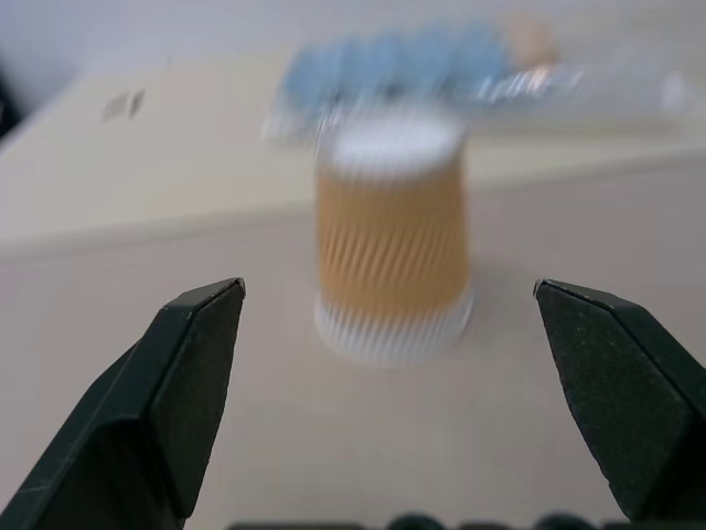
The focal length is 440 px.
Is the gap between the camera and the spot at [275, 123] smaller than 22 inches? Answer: yes
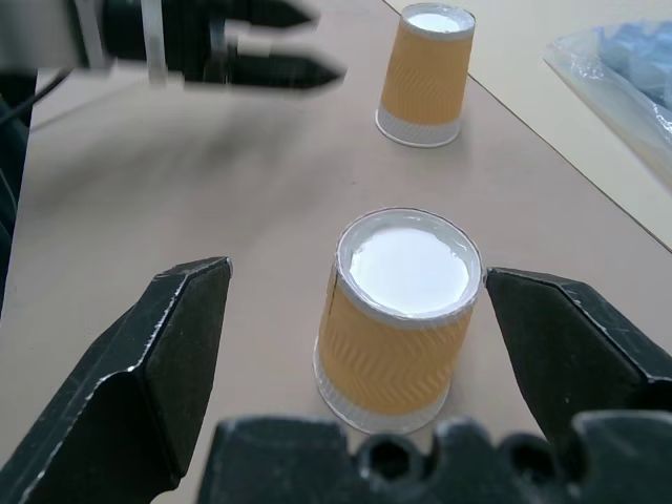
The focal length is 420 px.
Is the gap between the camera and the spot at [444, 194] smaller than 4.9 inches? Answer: no
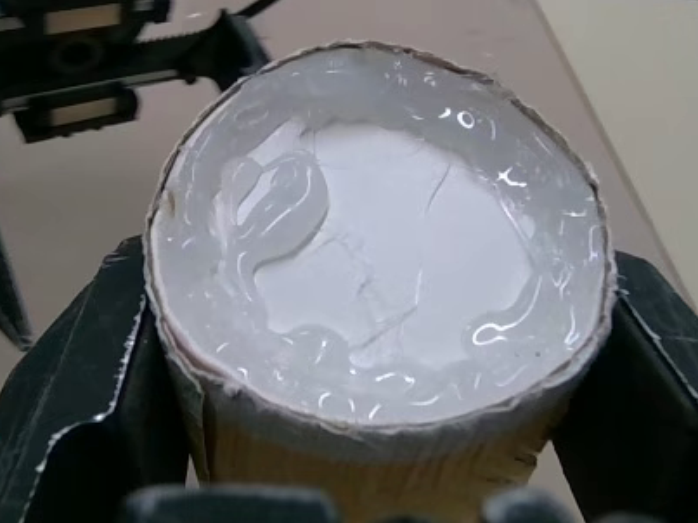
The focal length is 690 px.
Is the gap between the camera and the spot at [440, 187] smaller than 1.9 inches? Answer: no
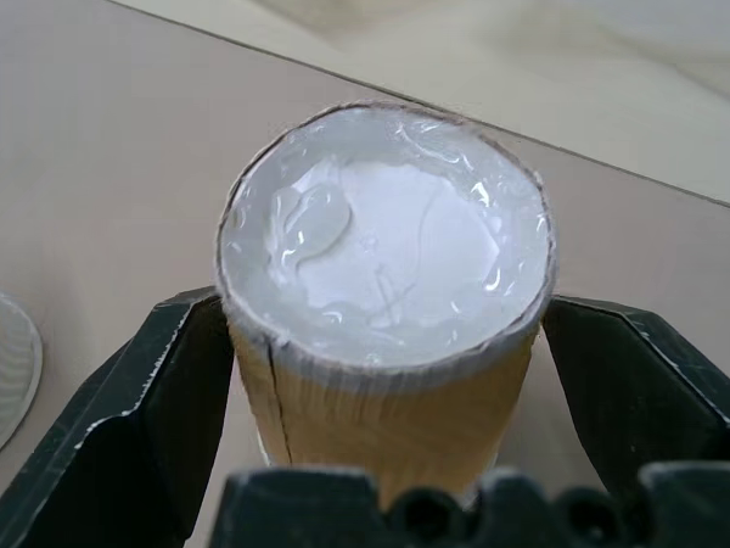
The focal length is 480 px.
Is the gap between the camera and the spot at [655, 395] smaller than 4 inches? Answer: yes
